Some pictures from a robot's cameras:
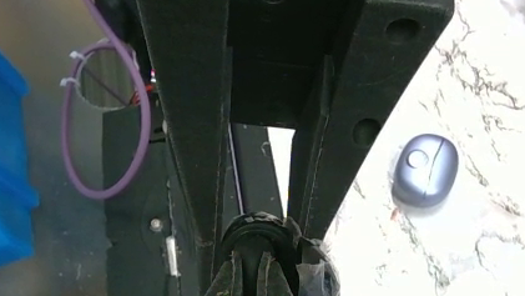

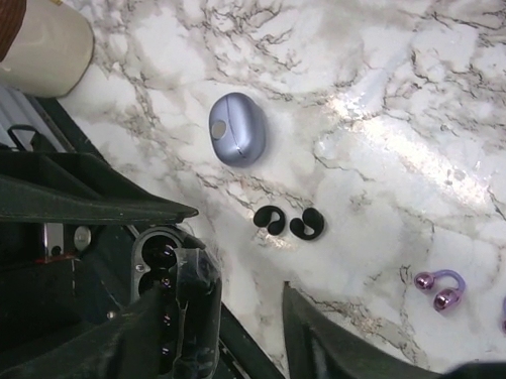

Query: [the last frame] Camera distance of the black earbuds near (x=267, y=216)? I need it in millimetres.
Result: 325 millimeters
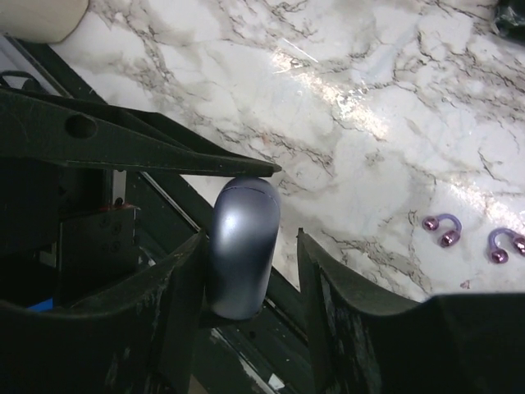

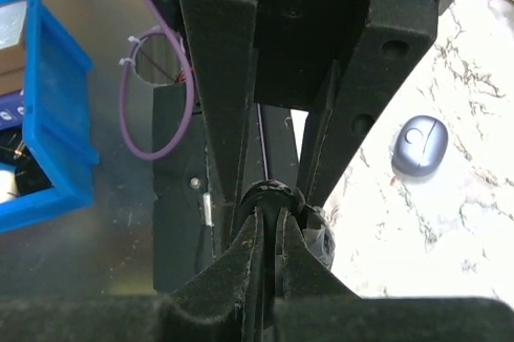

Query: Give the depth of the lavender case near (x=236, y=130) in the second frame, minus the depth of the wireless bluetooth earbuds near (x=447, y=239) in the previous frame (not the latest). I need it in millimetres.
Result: 67 millimeters
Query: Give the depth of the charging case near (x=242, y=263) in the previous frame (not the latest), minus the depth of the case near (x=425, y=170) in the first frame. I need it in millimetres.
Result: -271 millimeters
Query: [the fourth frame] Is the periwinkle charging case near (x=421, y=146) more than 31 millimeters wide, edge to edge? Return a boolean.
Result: true
